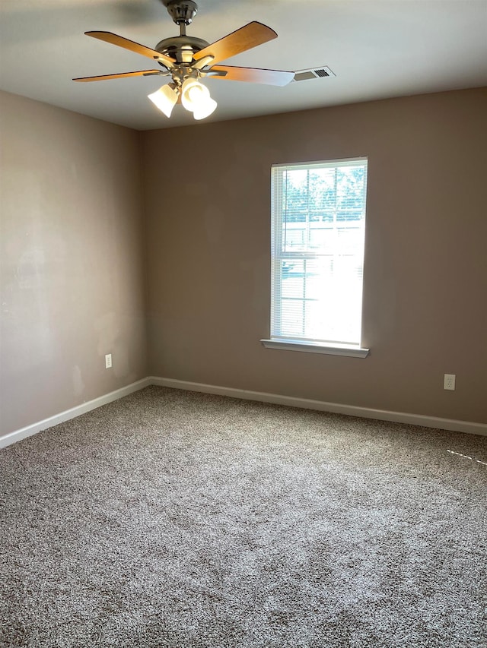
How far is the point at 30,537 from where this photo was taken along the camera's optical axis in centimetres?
229

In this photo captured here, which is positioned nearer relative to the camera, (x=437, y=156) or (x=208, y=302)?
(x=437, y=156)

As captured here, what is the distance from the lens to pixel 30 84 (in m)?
3.01

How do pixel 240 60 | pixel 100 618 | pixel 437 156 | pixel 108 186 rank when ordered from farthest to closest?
pixel 108 186
pixel 437 156
pixel 240 60
pixel 100 618

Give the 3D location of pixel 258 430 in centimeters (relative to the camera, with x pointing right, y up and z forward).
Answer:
(11, -80, 355)

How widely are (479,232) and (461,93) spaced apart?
3.09 feet

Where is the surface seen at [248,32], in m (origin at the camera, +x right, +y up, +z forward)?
(0.02, 1.04, 1.68)

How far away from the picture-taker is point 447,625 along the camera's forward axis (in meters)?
1.75

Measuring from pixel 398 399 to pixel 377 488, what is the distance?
111 cm

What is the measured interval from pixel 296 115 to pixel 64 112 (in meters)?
1.77

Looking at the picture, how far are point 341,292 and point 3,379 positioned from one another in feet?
8.42

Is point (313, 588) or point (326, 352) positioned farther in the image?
point (326, 352)

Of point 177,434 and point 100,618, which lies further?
point 177,434

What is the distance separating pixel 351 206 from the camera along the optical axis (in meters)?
3.62

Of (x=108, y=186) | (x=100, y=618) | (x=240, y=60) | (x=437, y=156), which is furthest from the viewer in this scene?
(x=108, y=186)

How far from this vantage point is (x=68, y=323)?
378 centimetres

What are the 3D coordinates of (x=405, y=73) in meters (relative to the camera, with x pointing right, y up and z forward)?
(0.97, 1.50, 2.84)

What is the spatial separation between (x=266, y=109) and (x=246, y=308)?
1.60m

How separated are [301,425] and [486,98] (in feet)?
8.51

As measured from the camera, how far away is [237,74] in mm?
2080

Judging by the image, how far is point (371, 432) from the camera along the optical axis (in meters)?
3.49

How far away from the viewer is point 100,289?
4070mm

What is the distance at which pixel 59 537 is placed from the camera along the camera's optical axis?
2283mm
